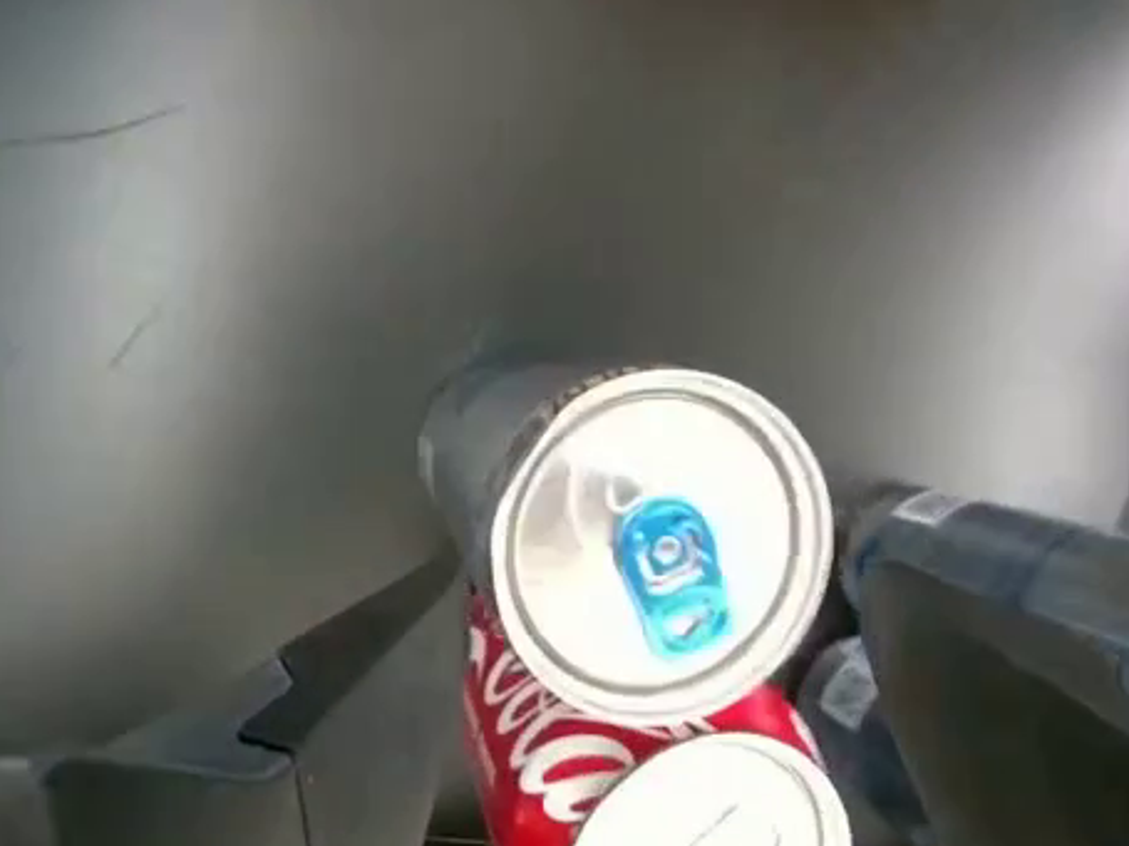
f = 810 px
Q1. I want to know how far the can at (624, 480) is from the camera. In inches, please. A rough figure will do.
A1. 4 in

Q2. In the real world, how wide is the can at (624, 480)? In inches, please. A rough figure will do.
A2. 2 in

